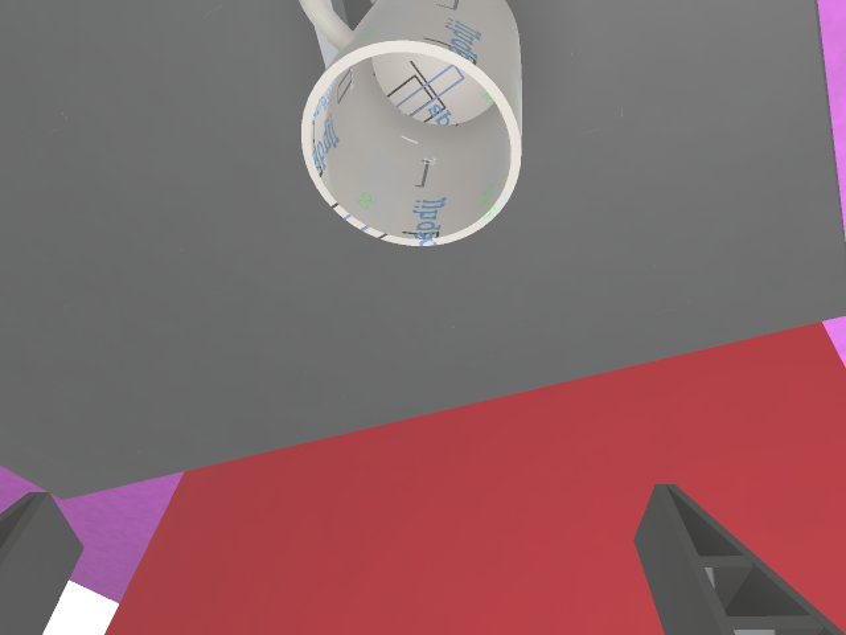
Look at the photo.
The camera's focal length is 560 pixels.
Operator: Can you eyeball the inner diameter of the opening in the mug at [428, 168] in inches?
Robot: Roughly 3.5 inches
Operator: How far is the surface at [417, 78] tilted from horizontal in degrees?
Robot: Roughly 0 degrees
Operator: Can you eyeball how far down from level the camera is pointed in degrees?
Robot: Roughly 45 degrees
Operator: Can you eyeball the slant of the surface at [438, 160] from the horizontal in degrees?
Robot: Roughly 88 degrees
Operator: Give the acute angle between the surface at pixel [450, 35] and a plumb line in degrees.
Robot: Roughly 0 degrees
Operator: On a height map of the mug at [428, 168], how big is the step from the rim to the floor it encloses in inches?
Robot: Roughly 4.7 inches
